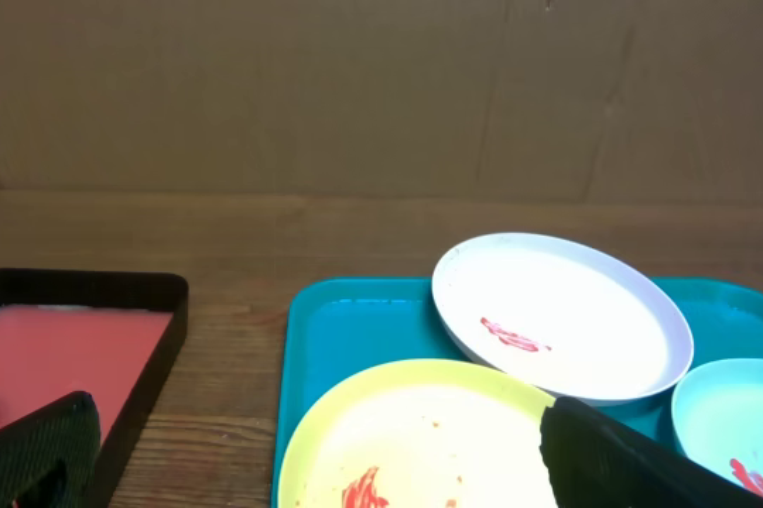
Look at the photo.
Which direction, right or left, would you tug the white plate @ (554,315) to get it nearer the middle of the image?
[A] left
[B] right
[A]
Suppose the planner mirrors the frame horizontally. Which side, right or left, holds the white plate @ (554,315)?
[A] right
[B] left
[B]
